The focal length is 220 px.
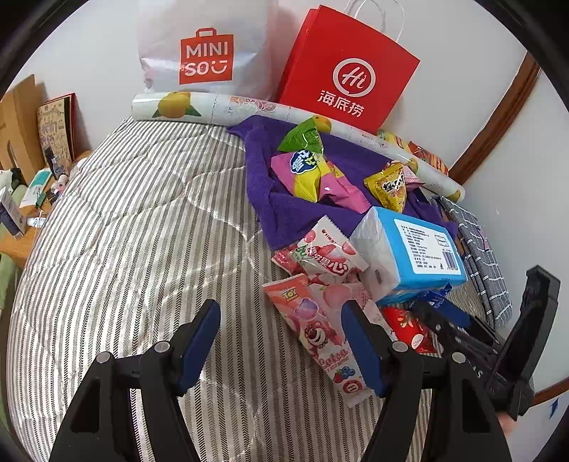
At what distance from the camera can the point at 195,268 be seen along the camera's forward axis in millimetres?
175

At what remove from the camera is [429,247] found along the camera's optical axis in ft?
0.659

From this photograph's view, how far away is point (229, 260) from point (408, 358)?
15.9cm

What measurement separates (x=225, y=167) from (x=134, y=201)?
124mm

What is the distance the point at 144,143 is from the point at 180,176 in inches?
4.12

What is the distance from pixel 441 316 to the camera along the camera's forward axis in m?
0.154

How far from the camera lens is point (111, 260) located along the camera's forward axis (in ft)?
0.490

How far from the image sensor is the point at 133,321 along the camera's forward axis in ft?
0.428

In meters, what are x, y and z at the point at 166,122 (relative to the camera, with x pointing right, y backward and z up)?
(-0.196, -0.292, 0.214)

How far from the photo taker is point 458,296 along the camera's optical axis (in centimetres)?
27.1

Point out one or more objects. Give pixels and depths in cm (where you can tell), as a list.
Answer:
- purple cloth (263, 178): 20.0 cm
- white Miniso bag (206, 53)
- red paper bag (349, 71): 28.8 cm
- pink Toy Story packet (317, 327): 15.2 cm
- tissue pack (409, 249): 18.6 cm
- rolled lemon-print sheet (213, 107): 28.3 cm

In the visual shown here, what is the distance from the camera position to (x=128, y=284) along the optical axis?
0.146 meters

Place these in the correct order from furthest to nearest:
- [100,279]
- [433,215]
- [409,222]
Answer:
[433,215] → [409,222] → [100,279]

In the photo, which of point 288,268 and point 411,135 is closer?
point 288,268

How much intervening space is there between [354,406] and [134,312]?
0.194 metres

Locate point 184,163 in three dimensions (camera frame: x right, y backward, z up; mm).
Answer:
(-124, -246, 107)

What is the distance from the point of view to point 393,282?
0.173 meters

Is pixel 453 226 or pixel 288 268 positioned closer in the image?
pixel 288 268
